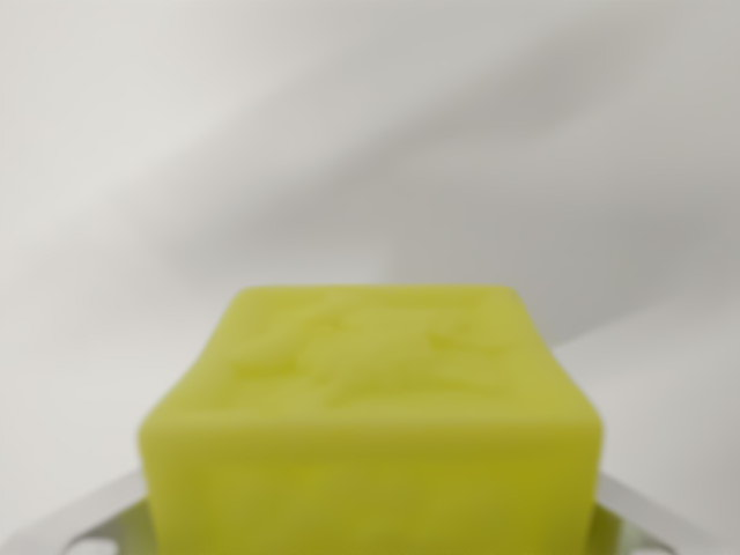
Query: What distance separates the point at (x=325, y=123) from the camera in centimetres?
Result: 16.2cm
Query: Let me know the depth of the point at (x=430, y=237). (Unit: centimetres)
Result: 17.1cm
Query: Please report the distance between the lens and the point at (x=527, y=193). (Unit: centimetres)
Result: 16.7cm
Query: What's the range from the camera to the point at (x=95, y=171) in centimetres?
Result: 16.6cm
Query: Please tell me the depth of the point at (x=438, y=65) as seen from the camera. (Unit: centimetres)
Result: 15.8cm
Query: Now find how far the point at (x=438, y=65) is from the point at (x=430, y=237). (Unit: centimetres)
Result: 4.7cm
Query: What's the distance between the point at (x=42, y=80) and the point at (x=325, y=123) in centimetres?
Result: 7.7cm
